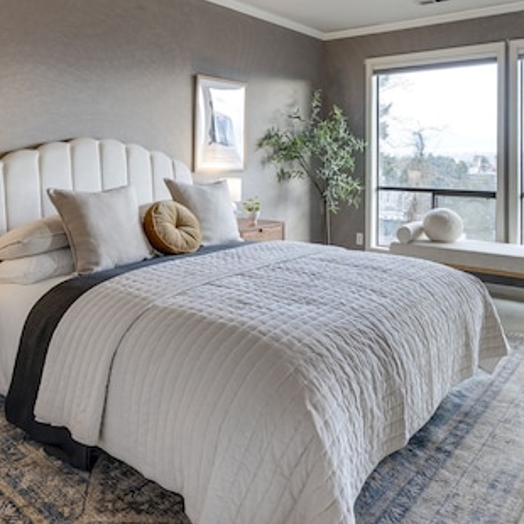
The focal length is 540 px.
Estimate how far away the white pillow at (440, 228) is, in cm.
483.6
